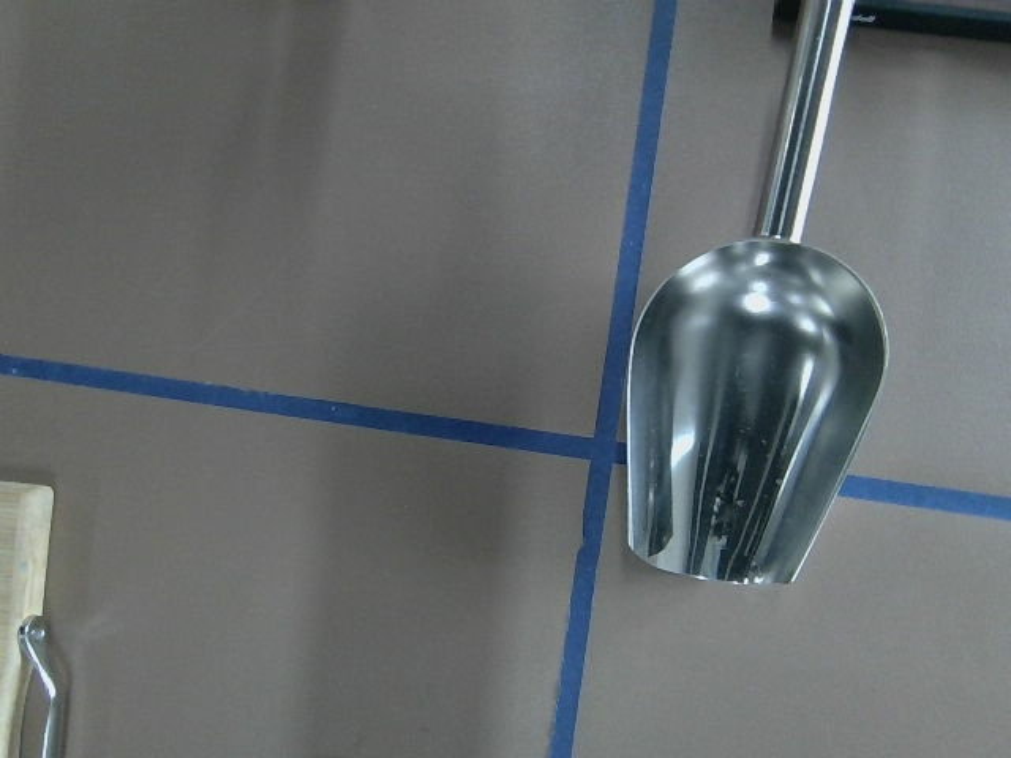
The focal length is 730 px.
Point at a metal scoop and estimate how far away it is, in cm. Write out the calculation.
Location: (760, 346)
Edges: (692, 260), (884, 332)
Size in pixels = √((884 − 692)² + (332 − 260)²) = 205 px
Actual size ≈ 7.8 cm
Depth = focal length × actual size ÷ size in pixels = 730 × 7.8 ÷ 205 = 27.8 cm
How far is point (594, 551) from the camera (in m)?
0.33
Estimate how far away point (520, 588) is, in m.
0.33
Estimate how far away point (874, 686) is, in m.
0.32
